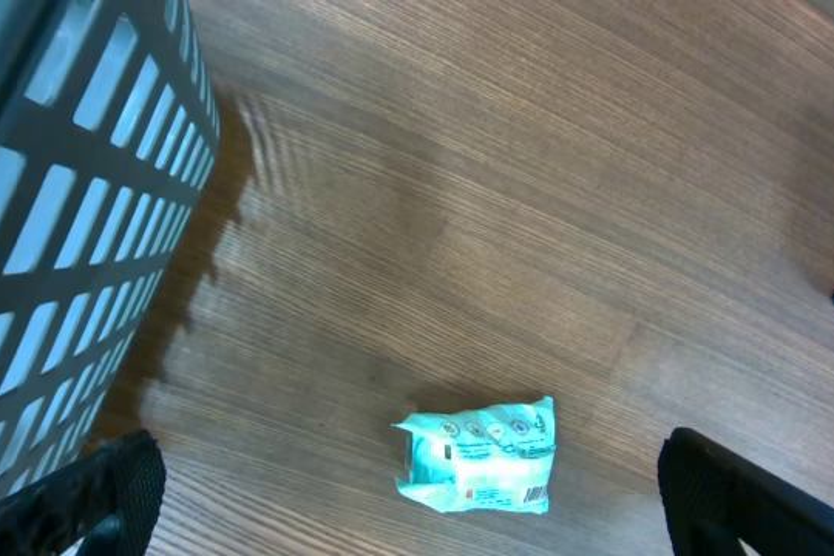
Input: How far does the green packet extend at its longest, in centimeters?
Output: 9.8cm
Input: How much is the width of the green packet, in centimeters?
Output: 6.1cm
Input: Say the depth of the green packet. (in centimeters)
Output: 31.5cm
